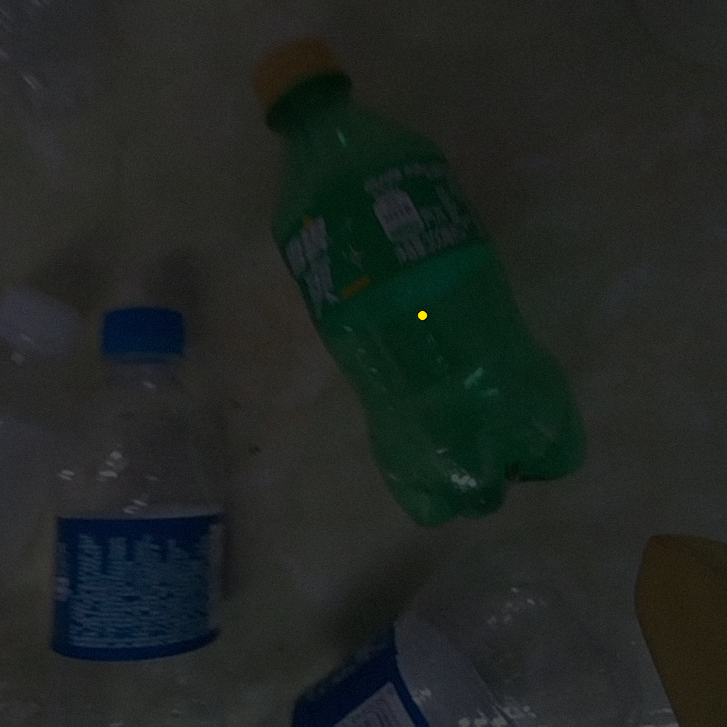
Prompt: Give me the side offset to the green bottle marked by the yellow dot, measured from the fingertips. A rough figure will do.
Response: Lining my fingers up with the green bottle marked by the yellow dot takes a sideways move of 4 cm right.

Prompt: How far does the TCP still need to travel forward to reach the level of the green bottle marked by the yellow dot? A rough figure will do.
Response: Counting only the direction the gripper points, the green bottle marked by the yellow dot is ahead of the jaw tips by 10 cm.

